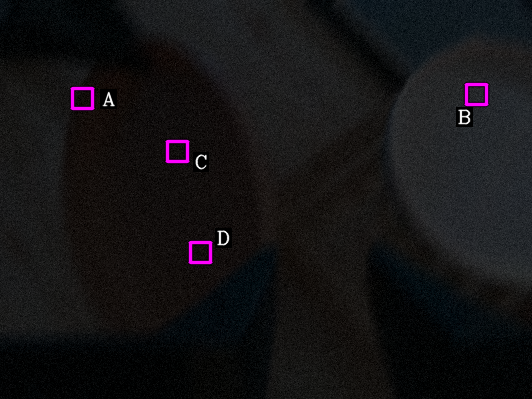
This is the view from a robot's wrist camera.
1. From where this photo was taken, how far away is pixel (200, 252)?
0.197 meters
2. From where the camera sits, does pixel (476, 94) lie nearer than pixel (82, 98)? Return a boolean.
false
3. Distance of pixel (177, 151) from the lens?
0.204 meters
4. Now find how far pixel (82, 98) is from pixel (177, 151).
0.080 meters
